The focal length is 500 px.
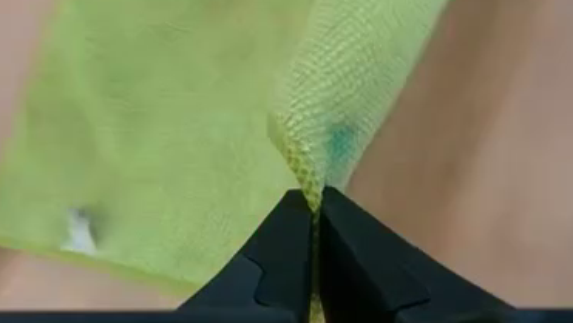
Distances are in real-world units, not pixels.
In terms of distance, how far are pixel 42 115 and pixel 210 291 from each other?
8.47 inches

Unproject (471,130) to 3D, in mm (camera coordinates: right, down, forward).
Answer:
(80, -14, 220)

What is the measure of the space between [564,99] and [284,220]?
17.9 centimetres

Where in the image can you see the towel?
(308, 156)

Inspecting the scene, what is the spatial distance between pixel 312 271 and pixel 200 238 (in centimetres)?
14.8

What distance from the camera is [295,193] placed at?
0.342ft

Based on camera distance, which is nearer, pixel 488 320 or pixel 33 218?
pixel 488 320

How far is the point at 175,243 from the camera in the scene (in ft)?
0.740

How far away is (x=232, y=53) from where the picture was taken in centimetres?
23.7

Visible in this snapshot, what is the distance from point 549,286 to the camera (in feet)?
0.679

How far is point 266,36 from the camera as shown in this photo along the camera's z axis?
9.33 inches

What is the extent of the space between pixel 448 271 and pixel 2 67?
255mm

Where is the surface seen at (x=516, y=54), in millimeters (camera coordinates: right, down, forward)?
(102, -47, 223)

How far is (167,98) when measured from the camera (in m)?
0.237

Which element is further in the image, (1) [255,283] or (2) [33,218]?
(2) [33,218]

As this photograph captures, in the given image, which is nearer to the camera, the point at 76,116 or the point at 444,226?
the point at 444,226

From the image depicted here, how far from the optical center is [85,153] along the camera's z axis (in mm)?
237

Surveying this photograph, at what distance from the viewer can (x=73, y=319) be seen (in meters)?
0.035
